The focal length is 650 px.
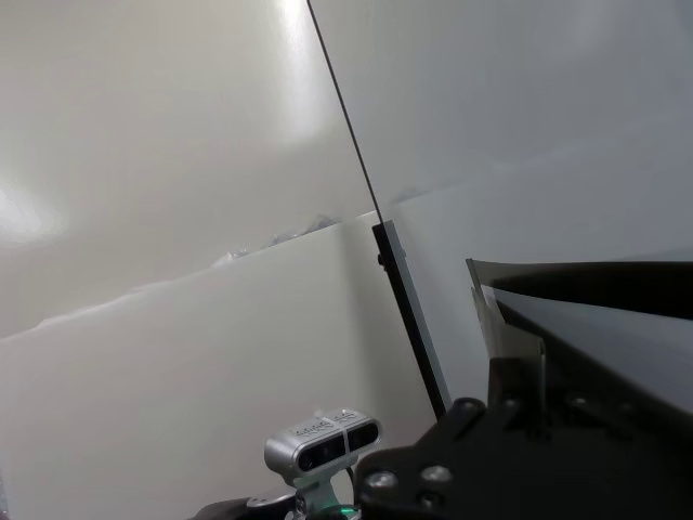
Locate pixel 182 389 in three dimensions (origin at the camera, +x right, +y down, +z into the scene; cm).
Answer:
(-29.2, 20.3, 110.5)

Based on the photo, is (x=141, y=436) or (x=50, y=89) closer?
(x=141, y=436)

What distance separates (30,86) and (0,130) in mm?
110

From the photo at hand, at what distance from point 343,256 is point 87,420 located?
1.676ft

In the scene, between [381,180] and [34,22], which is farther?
[34,22]

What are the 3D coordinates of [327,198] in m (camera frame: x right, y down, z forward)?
(-0.055, -0.136, 1.266)

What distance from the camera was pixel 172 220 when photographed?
129.1cm

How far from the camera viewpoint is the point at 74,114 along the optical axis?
4.401 ft

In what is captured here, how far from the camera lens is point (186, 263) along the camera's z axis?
1.274m

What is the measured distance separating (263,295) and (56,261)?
47.3 cm

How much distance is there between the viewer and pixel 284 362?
1.099 metres

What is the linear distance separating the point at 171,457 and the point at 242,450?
117mm

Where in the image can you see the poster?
(606, 286)

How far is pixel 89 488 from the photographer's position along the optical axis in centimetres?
108.9

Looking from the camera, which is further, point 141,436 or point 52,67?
point 52,67

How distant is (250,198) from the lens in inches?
50.46

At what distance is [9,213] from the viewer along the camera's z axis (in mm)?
1327

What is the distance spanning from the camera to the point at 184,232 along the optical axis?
1285 millimetres
